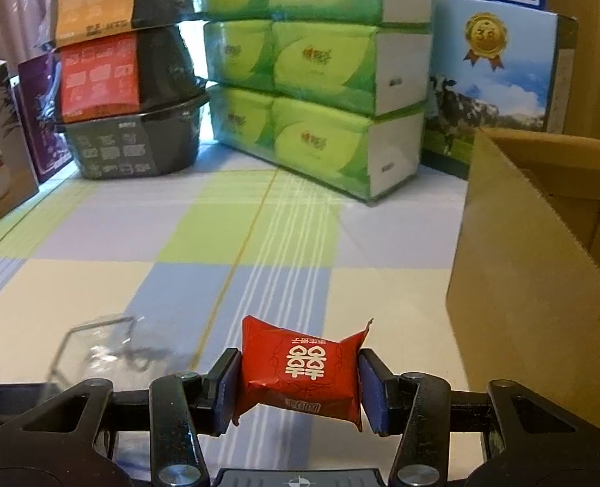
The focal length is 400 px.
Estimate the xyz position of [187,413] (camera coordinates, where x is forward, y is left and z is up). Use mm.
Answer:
(75, 23, -34)

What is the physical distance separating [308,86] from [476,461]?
338 mm

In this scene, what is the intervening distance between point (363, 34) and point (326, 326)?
0.765 feet

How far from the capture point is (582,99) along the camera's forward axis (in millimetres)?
468

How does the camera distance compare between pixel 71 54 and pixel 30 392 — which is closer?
pixel 30 392

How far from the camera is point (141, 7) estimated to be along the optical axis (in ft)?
1.139

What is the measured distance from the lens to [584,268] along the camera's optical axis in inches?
4.03

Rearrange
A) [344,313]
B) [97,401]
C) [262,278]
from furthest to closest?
[262,278] > [344,313] > [97,401]

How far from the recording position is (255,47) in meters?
0.401

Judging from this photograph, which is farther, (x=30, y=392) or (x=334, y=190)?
(x=334, y=190)

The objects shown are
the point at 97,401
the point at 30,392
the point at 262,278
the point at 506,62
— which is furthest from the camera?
the point at 506,62

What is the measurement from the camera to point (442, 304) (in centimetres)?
27.2

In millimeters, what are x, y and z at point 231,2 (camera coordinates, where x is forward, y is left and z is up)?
(396, 76, 270)

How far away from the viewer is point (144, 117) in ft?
1.316

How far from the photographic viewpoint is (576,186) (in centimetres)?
20.5

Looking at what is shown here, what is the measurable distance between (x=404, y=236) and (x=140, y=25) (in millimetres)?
335

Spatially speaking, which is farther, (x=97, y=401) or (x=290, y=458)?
(x=290, y=458)

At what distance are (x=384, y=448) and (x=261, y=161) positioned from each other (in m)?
0.364

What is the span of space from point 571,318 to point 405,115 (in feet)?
0.980

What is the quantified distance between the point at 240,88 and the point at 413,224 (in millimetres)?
258

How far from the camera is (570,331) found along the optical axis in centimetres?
11.0

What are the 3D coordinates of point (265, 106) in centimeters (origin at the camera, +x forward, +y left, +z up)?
(42.8, 3.7, 14.9)

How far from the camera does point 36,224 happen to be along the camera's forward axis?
38.7 cm
